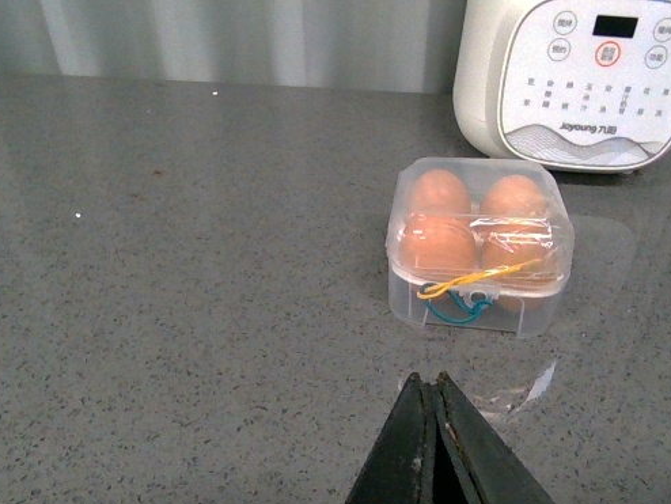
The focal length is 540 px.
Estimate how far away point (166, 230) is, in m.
0.390
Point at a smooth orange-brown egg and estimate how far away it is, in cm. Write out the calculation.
Location: (436, 245)
Edges: (400, 247), (474, 247)
Size in pixels = 474 - 400 = 74 px
True size: about 4.0 cm
Depth = focal length * true size / size in pixels = 540 * 4.0 / 74 = 29.2 cm
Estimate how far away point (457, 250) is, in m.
0.286
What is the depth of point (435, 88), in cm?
70.6
